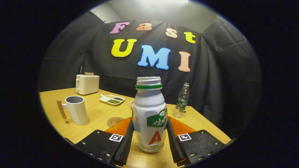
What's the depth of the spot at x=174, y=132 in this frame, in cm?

7.9 cm or so.

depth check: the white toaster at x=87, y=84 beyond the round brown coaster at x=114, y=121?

yes

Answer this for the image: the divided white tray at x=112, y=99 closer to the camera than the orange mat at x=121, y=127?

no

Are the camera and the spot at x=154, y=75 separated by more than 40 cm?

yes

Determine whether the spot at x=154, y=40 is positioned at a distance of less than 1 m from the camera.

yes

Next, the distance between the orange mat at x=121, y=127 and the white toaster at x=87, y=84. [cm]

Best guess: 58.6 cm.

